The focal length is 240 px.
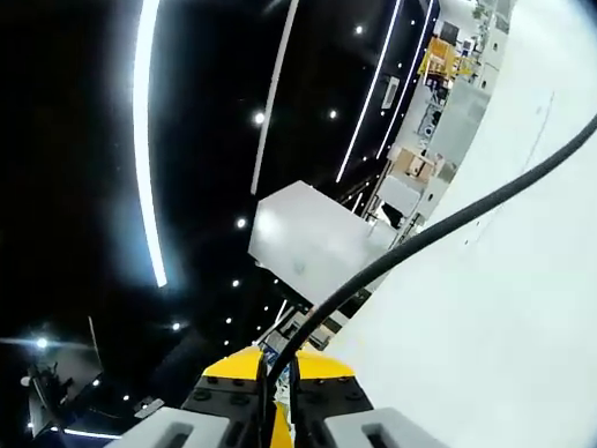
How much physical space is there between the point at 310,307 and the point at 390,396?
3540 millimetres

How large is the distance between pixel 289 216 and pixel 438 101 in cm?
616.1

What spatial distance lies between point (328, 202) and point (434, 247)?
3.234 metres

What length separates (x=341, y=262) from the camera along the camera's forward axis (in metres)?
2.864

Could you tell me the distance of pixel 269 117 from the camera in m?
2.609

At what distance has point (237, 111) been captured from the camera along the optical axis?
2578 millimetres

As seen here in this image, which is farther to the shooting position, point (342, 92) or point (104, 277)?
point (342, 92)

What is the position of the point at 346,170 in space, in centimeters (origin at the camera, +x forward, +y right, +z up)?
(544.5, 112.4, 123.1)

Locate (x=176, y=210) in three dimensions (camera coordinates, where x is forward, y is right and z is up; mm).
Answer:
(2621, -1438, 167)

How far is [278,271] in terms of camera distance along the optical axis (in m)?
3.572

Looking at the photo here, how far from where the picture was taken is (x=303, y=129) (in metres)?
3.737

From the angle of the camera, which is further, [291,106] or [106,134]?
[291,106]

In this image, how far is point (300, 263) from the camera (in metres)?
3.254

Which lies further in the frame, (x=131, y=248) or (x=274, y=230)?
(x=274, y=230)

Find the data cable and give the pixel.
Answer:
[446, 225]

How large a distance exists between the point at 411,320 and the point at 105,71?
230.9cm

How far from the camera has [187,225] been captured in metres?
2.892

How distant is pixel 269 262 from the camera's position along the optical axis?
11.868 ft
